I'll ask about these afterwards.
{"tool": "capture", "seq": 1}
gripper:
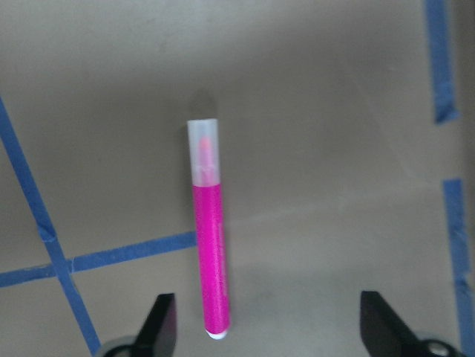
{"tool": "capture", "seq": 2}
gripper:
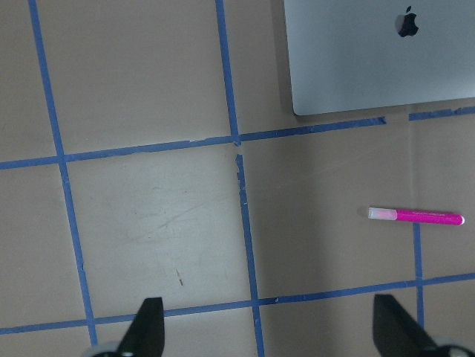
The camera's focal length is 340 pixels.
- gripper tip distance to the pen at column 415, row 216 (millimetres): 393
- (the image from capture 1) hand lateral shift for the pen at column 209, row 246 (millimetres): left: 32
